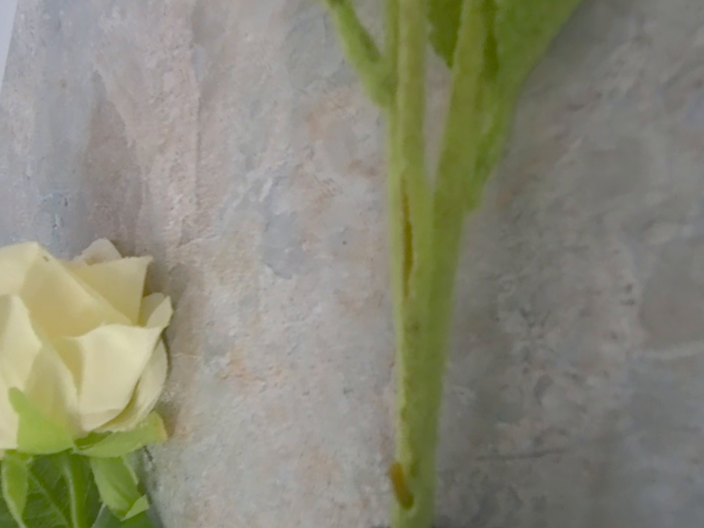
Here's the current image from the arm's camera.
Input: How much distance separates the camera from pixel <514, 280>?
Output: Somewhere near 8.1 cm.
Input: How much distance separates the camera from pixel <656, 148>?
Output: Somewhere near 6.5 cm.
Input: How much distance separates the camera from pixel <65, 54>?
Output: Somewhere near 19.6 cm.
